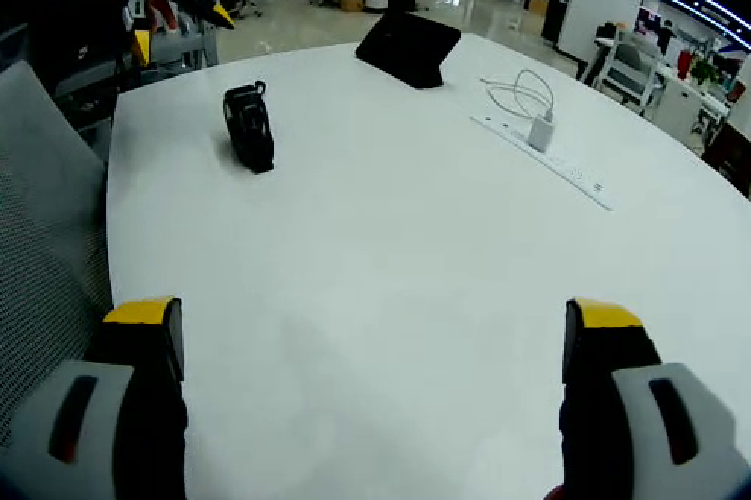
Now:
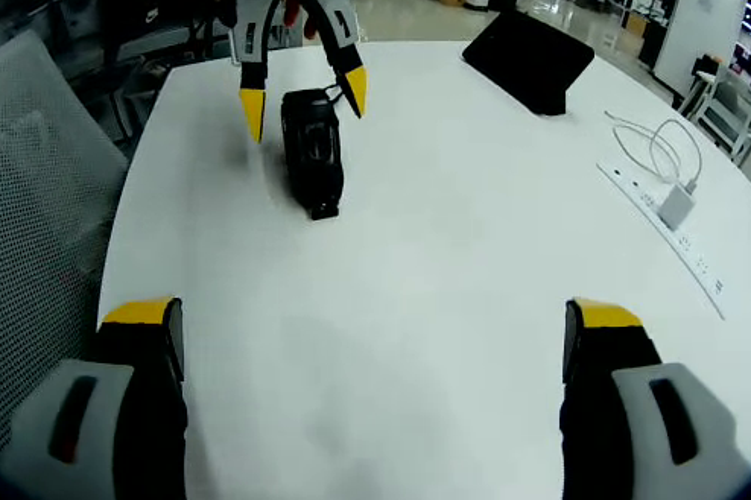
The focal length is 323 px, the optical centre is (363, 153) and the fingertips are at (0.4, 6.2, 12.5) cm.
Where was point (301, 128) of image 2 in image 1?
[241, 109]
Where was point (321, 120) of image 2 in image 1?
[254, 103]
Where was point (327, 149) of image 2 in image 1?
[260, 121]
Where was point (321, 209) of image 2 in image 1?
[261, 167]
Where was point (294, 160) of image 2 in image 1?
[238, 135]
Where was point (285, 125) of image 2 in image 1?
[228, 114]
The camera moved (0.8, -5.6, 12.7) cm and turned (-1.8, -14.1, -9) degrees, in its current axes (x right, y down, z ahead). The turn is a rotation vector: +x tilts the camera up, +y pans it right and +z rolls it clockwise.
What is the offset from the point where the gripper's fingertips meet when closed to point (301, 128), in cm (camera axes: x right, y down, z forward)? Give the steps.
In image 1: (241, 109)
Lens distortion: too large to triangulate
Depth ~ 25.3 cm
Right of the camera = (x - centre x) * depth / focal length = (301 - 363) * 25.3 / 323 = -4.9 cm
Down from the camera = (y - centre y) * depth / focal length = (128 - 153) * 25.3 / 323 = -2.0 cm
Offset = (right, down, depth) - fingertips = (-4.9, -2.0, 25.3) - (0.4, 6.2, 12.5) = (-5.3, -8.2, 12.8) cm
Between the fingers? no
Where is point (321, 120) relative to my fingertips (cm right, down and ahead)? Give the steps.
In image 1: (254, 103)
Lens distortion: too large to triangulate
Depth ~ 25.7 cm
Right of the camera = (x - centre x) * depth / focal length = (321 - 363) * 25.7 / 323 = -3.3 cm
Down from the camera = (y - centre y) * depth / focal length = (120 - 153) * 25.7 / 323 = -2.6 cm
Offset = (right, down, depth) - fingertips = (-3.3, -2.6, 25.7) - (0.4, 6.2, 12.5) = (-3.7, -8.8, 13.2) cm
Between the fingers? no
